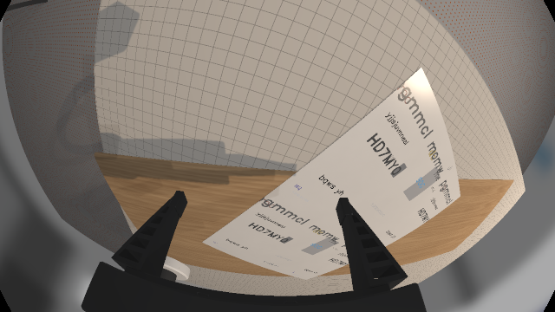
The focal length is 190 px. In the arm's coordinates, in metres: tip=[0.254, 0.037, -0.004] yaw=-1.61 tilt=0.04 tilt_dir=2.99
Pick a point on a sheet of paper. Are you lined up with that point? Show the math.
Sheet of paper: at (360, 166)
Going straight down, the gripper lands at: (263, 168)
Error right in the picture ≈ 0.079 m
Error up in the picture ≈ 0.005 m
Picture right, in the arm's axes = (cos(yaw), sin(yaw)) = (cos(-1.61), sin(-1.61)) = (-0.039, -0.999)
Picture up, in the arm's axes = (-sin(yaw), cos(yaw)) = (0.999, -0.039)
Move = error right * picture right + error up * picture up = 0.079 * (-0.039, -0.999) + 0.005 * (0.999, -0.039) = (0.002, -0.079) m
Target = tip + move = (0.254, 0.037) + (0.002, -0.079) = (0.256, -0.042) m
Distance to move = sqrt(0.002^2 + (-0.079)^2) = 0.079 m
Lined up (within 0.02 m)? 0.079 >= 0.02, so no
